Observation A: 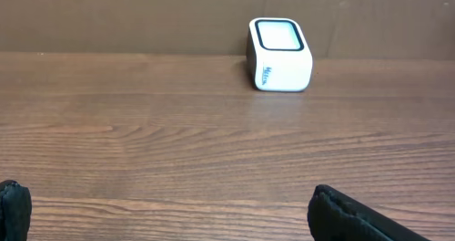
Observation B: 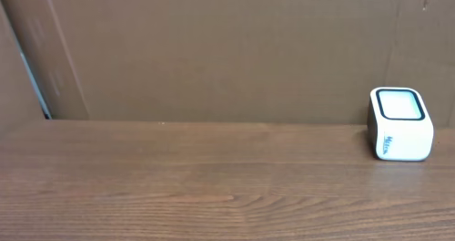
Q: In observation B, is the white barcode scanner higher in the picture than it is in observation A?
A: no
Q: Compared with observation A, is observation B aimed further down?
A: no
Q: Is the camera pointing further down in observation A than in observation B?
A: yes
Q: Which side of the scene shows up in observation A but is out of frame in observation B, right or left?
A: right
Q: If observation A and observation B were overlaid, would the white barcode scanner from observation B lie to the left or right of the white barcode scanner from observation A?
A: right
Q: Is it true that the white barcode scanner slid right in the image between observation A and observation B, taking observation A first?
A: yes
